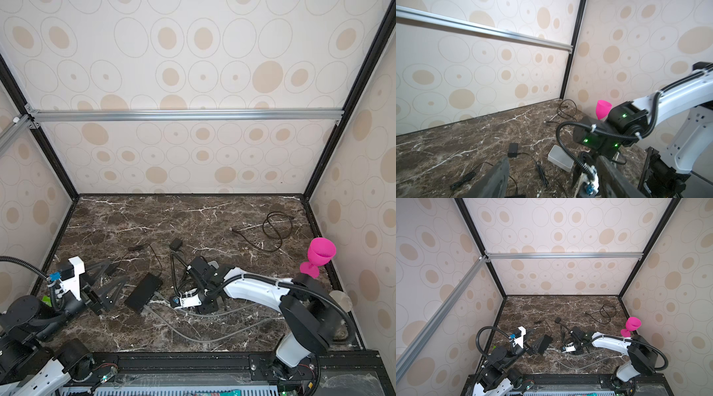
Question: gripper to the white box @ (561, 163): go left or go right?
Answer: Right

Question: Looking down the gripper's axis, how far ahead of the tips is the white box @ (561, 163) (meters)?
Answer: ~0.225 m

